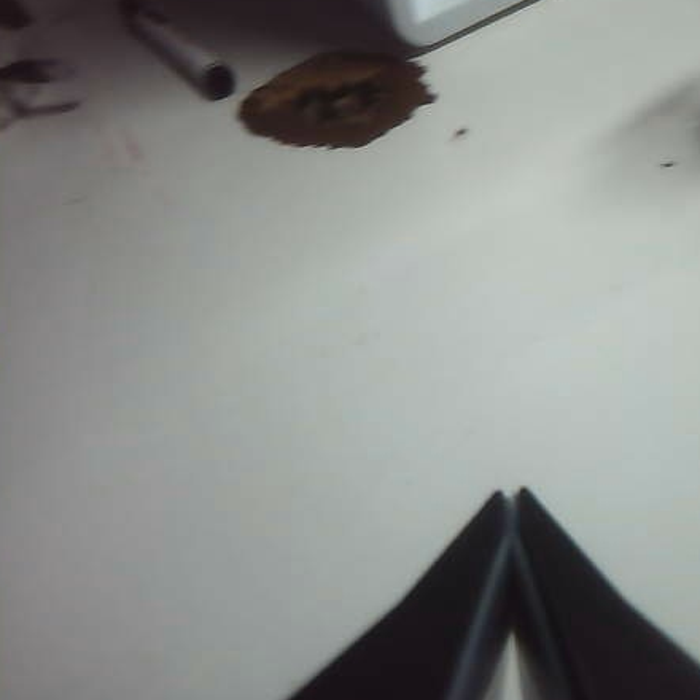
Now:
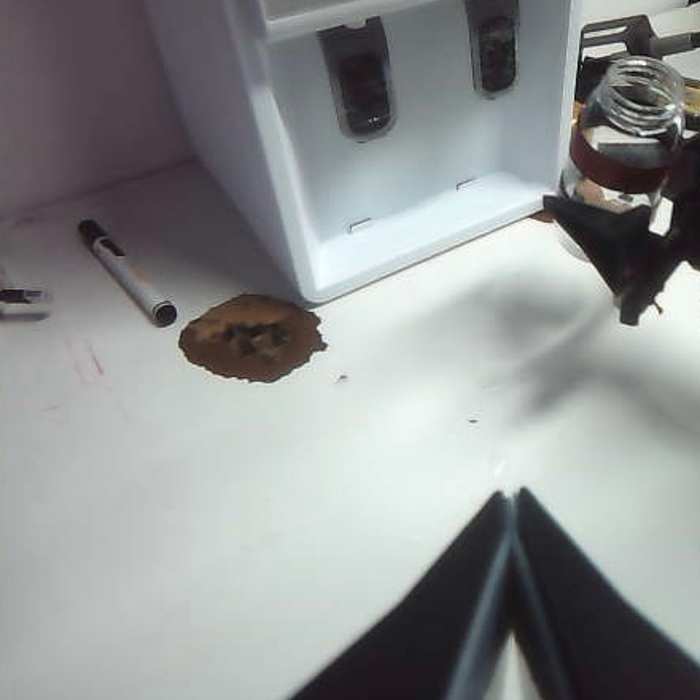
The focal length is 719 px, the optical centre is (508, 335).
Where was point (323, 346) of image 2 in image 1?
[431, 98]
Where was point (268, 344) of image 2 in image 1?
[354, 107]
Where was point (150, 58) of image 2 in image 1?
out of view
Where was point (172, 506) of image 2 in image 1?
[223, 306]
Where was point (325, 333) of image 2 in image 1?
[432, 83]
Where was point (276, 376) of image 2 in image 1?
[366, 139]
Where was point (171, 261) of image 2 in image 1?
[229, 31]
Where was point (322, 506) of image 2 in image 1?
[441, 295]
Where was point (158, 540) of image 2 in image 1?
[202, 350]
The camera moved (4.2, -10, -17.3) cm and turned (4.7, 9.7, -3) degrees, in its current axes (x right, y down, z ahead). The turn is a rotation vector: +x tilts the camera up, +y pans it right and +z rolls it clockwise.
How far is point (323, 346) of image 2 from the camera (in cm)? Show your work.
In image 1: (431, 98)
Lens distortion: small
Without the rotation = (431, 98) rotated by (-4.7, -9.7, 3) degrees = (319, 149)
Shift in y = 149 - 346 = -197 px
Pixels from centre = 149 - 335 = -186 px
Depth = (focal length * move down - pixels from centre * move ahead) / shift = (719 * (-10) - (-186) * (-17.3)) / (-197) = (-7190 - 3217.8) / (-197) = -10407.8 / (-197) = 52.8 cm
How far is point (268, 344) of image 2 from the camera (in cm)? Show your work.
In image 1: (354, 107)
Lens distortion: small
Without the rotation = (354, 107) rotated by (-4.7, -9.7, 3) degrees = (237, 150)
Shift in y = 150 - 344 = -194 px
Pixels from centre = 150 - 335 = -185 px
Depth = (focal length * move down - pixels from centre * move ahead) / shift = (719 * (-10) - (-185) * (-17.3)) / (-194) = (-7190 - 3200.5) / (-194) = -10390.5 / (-194) = 53.6 cm
